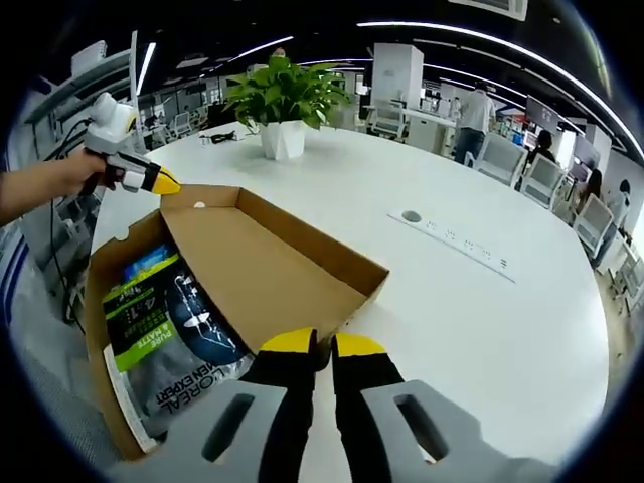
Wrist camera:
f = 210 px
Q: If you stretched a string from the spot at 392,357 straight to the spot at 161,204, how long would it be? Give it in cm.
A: 37 cm
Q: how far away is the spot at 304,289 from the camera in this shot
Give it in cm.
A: 21 cm
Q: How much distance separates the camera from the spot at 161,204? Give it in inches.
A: 10 in
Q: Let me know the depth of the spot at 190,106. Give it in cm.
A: 455 cm
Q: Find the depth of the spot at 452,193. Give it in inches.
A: 19 in
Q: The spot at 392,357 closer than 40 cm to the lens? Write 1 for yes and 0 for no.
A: 1
